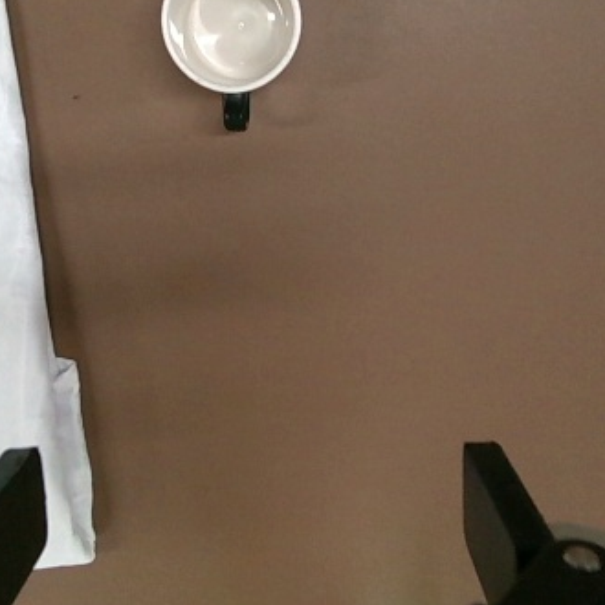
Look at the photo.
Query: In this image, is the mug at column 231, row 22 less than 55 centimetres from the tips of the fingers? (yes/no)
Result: yes
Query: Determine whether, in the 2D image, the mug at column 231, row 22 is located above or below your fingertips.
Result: above
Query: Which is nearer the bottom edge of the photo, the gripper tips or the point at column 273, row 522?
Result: the point at column 273, row 522
